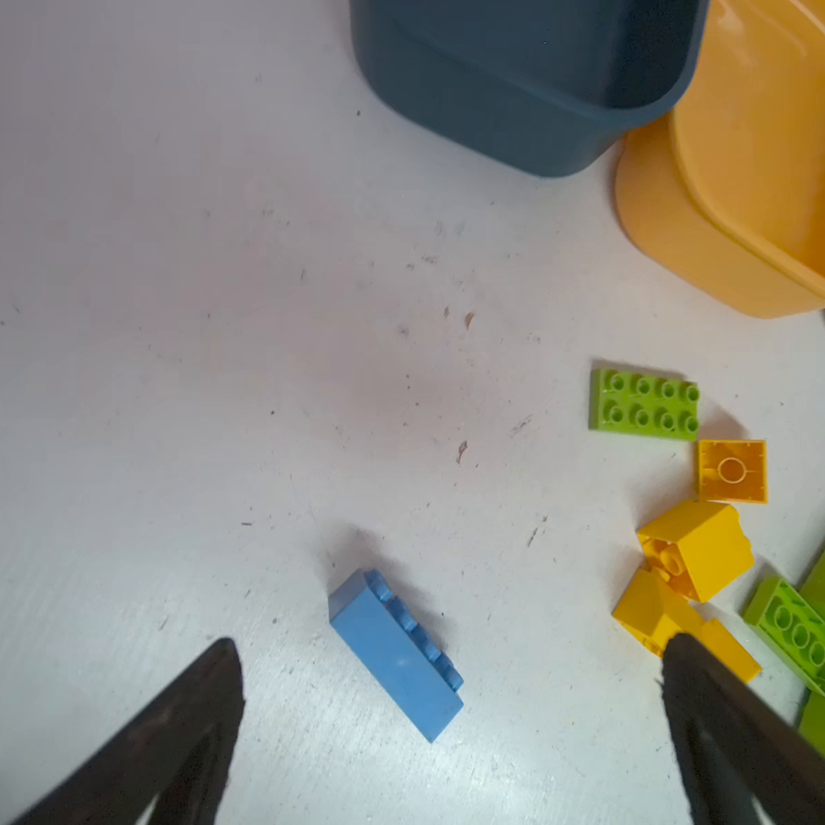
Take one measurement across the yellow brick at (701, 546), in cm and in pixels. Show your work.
Real size ≈ 4.7 cm
Edges: (659, 574), (738, 522)
Size in pixels = √((738 - 659)² + (574 - 522)²) = 95 px
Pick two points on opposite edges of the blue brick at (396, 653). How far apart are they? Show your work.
Real size ≈ 2.8 cm
Edges: (372, 674), (426, 630)
Size in pixels = √((426 - 372)² + (674 - 630)²) = 70 px
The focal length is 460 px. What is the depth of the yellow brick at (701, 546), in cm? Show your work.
Depth = focal length × real size / size in pixels = 460 × 4.7 / 95 = 22.8 cm
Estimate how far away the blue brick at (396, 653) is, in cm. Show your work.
Depth = focal length × real size / size in pixels = 460 × 2.8 / 70 = 18.4 cm
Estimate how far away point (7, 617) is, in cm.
17.9
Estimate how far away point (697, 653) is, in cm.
8.4
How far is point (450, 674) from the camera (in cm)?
19.6
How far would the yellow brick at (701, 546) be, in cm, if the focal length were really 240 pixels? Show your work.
Depth = focal length × real size / size in pixels = 240 × 4.7 / 95 = 11.9 cm
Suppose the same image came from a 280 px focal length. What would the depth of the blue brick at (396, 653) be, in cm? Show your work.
Depth = focal length × real size / size in pixels = 280 × 2.8 / 70 = 11.2 cm
